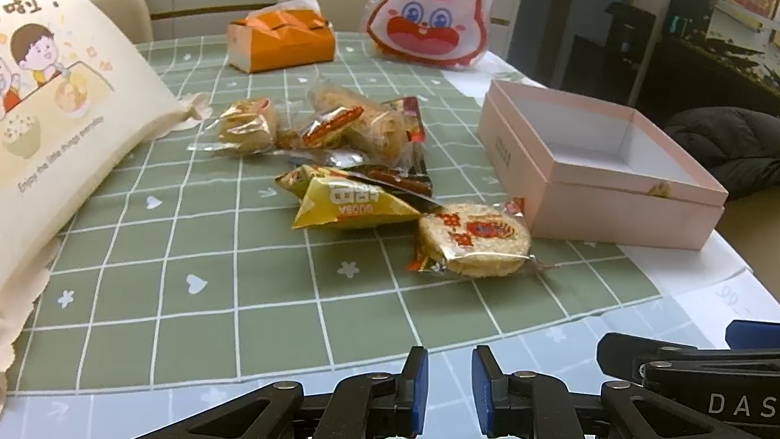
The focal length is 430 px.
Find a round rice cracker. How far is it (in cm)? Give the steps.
Position in the image: (474, 240)
Endpoints: (420, 240), (531, 240)
Apparent span = 531 - 420 = 111 px
Physical span: about 7.7 cm
Distance = focal length * physical span / apparent span = 430 * 7.7 / 111 = 29.8 cm
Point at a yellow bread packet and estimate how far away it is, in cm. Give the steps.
Position in the image: (336, 202)
Endpoints: (356, 228), (357, 181)
Apparent span = sqrt((357 - 356)^2 + (228 - 181)^2) = 47 px
Physical span: about 3.1 cm
Distance = focal length * physical span / apparent span = 430 * 3.1 / 47 = 28.4 cm
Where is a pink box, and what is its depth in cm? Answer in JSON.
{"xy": [594, 171], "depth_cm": 30.7}
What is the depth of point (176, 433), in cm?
6.4
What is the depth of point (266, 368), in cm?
20.3
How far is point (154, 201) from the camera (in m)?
0.284
